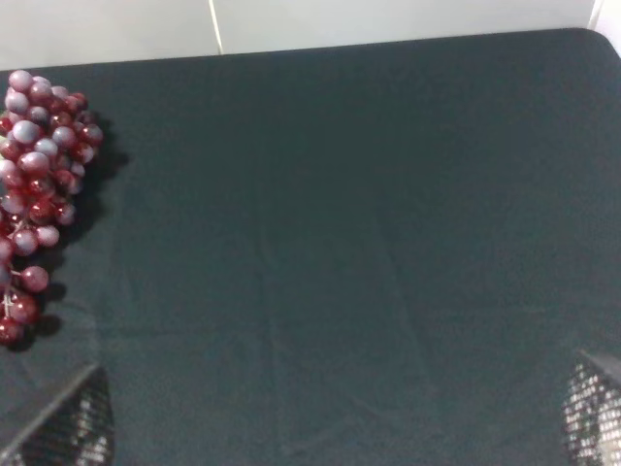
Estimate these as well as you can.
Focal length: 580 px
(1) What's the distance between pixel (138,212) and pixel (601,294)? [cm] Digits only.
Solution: 35.9
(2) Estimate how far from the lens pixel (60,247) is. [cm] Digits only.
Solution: 46.8
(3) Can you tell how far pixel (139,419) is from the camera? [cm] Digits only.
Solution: 37.0
